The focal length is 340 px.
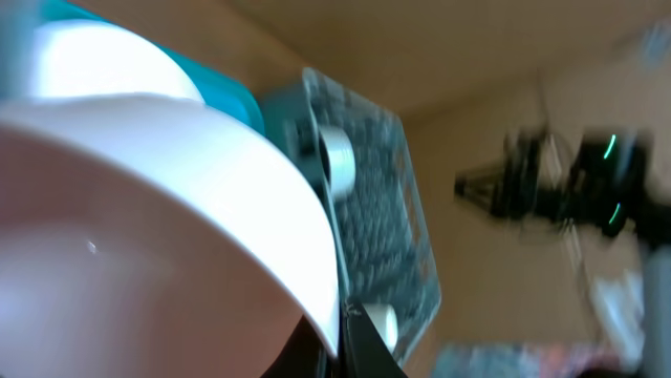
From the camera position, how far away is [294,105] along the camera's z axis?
534 mm

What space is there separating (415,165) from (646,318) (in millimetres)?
796

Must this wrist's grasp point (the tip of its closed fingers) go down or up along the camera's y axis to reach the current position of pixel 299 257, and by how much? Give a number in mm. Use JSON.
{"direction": "up", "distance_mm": 19}

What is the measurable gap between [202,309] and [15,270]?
0.194ft

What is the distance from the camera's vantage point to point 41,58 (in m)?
0.280

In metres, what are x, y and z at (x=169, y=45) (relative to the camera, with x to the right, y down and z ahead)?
(-0.210, -0.182, 0.425)

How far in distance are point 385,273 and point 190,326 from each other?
2.270 feet

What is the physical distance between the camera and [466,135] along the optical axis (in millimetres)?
1104

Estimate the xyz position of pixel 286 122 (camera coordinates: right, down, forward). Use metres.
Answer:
(-0.078, -0.107, 0.536)

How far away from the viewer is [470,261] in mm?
1059

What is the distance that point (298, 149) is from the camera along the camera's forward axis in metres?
0.527

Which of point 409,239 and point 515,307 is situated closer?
point 409,239

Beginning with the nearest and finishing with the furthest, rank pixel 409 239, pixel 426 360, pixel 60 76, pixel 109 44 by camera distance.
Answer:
pixel 60 76
pixel 109 44
pixel 409 239
pixel 426 360

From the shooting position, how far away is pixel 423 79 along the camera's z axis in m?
0.840

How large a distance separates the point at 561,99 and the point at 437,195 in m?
0.444

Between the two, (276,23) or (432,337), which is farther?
(432,337)

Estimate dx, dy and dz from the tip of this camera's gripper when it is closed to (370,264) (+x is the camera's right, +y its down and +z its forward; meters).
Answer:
(0.076, 0.128, 0.653)

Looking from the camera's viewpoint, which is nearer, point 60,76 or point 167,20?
point 60,76

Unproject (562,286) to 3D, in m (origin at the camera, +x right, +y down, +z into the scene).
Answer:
(0.630, 0.266, 0.941)

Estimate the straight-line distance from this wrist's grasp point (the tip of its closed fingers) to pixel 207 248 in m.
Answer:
0.056

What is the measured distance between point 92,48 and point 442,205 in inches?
39.34

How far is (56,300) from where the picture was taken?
0.361 feet

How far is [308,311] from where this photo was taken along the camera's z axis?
0.228ft

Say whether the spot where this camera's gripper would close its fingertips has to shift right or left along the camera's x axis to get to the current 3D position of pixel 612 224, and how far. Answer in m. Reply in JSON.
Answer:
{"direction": "right", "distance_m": 0.357}

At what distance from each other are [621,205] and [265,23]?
1.983 feet

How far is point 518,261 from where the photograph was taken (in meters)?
0.998

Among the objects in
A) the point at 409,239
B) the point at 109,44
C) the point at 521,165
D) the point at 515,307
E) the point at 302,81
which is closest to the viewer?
the point at 109,44
